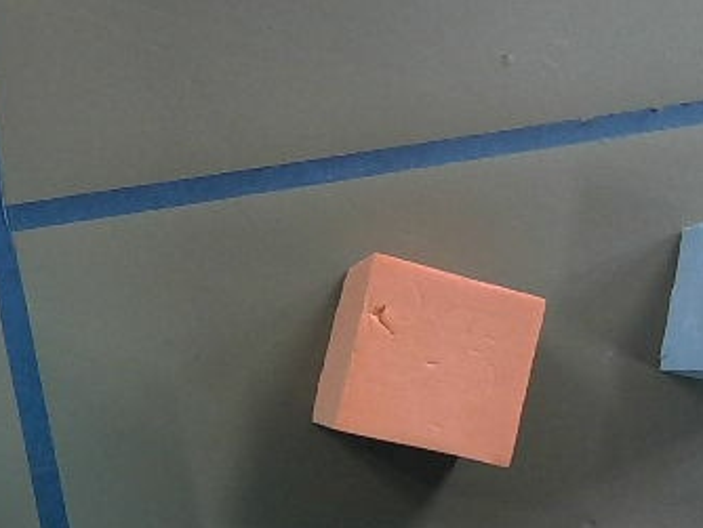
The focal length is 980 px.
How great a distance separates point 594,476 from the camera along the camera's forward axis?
1.292 feet

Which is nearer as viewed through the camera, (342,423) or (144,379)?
(342,423)

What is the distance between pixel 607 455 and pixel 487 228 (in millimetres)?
105

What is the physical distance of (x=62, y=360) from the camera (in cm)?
35.8

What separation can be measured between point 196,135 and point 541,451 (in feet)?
0.60

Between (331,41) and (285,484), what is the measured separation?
17.3 cm

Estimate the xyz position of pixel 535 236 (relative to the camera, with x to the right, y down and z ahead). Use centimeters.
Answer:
(7.4, -1.1, 39.9)

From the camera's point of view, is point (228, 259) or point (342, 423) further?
point (228, 259)

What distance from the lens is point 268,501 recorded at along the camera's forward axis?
36.8 centimetres

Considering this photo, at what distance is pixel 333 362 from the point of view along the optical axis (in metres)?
0.35

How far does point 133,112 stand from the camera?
1.222ft

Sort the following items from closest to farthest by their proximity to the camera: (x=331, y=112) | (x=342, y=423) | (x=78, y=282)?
(x=342, y=423) → (x=78, y=282) → (x=331, y=112)

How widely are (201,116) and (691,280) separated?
0.20 m

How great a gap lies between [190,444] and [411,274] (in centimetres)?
11.0

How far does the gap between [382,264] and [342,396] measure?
0.05 m

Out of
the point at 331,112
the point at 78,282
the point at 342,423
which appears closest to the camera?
the point at 342,423

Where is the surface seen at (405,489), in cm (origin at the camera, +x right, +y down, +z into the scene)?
(2.1, 8.8, 37.8)

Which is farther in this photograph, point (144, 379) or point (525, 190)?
point (525, 190)

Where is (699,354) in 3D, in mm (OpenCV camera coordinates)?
(134, 35, 376)

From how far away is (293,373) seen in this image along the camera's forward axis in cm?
37.4

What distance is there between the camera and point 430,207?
1.284ft

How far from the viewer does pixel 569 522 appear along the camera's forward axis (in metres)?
0.39

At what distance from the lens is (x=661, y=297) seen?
0.41 m
